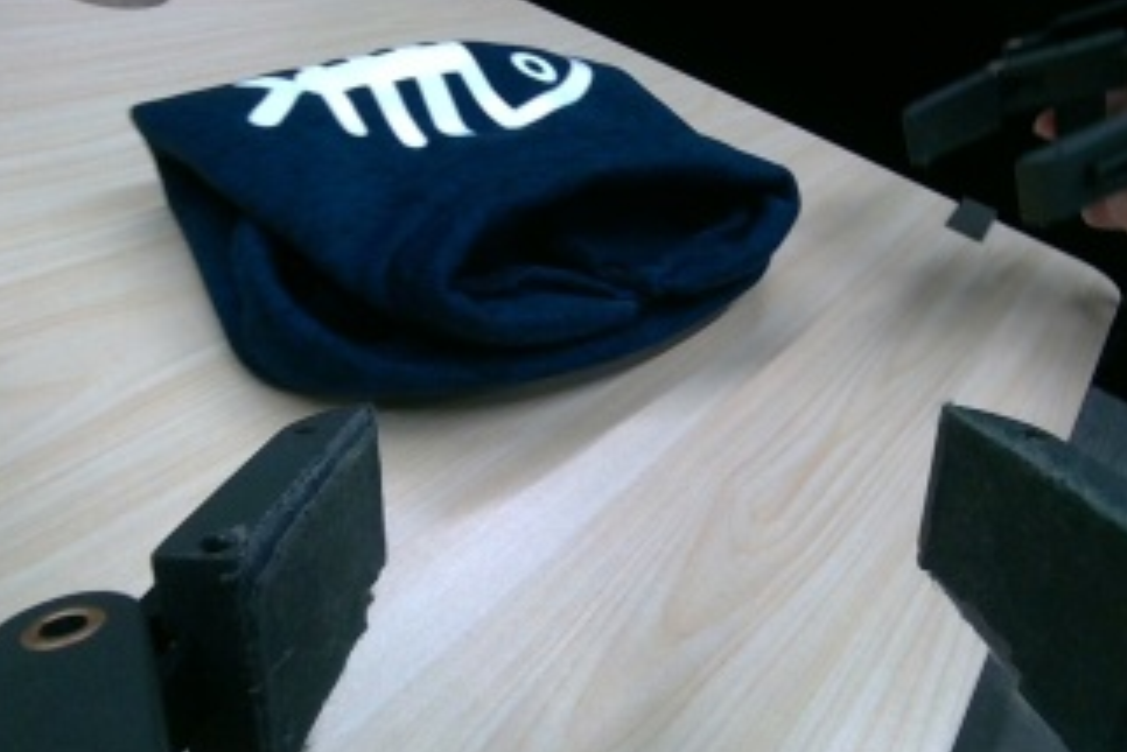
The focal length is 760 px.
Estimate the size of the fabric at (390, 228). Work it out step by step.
Actual span ≈ 18.8 cm
Edges: (201, 269), (742, 154)
Apparent span = sqrt((742 - 201)^2 + (269 - 154)^2) = 553 px
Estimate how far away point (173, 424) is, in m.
0.210
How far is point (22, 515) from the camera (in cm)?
18.2
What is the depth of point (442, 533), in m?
0.203
